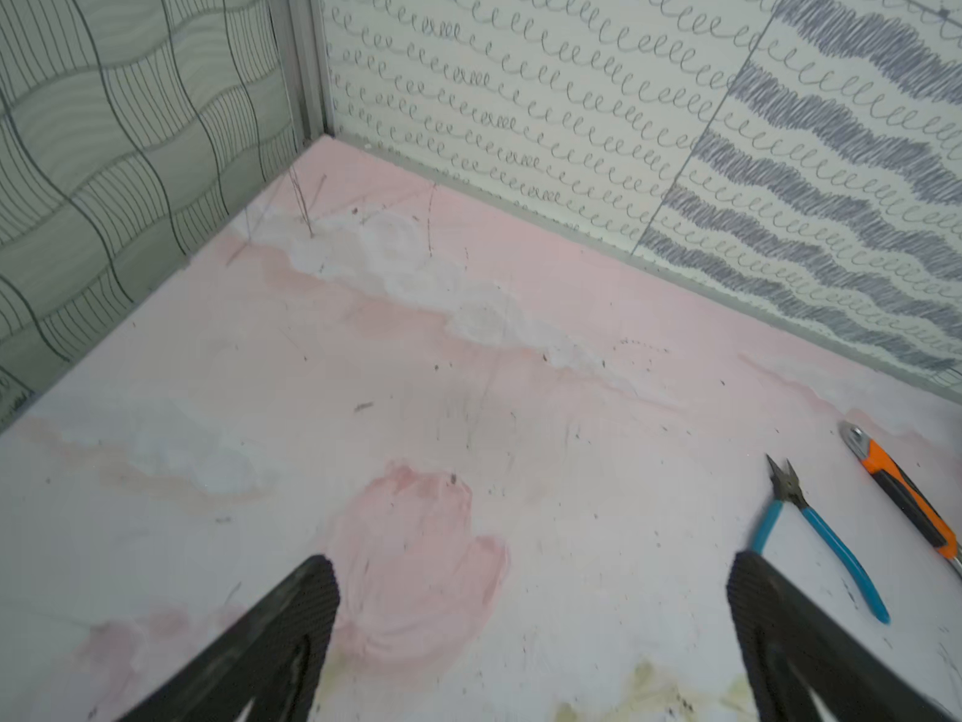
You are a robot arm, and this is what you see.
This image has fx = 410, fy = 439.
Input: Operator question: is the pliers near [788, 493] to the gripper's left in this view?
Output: no
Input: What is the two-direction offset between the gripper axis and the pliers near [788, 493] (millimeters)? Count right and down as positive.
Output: (216, 174)
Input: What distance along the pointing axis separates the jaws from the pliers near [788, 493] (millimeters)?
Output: 195
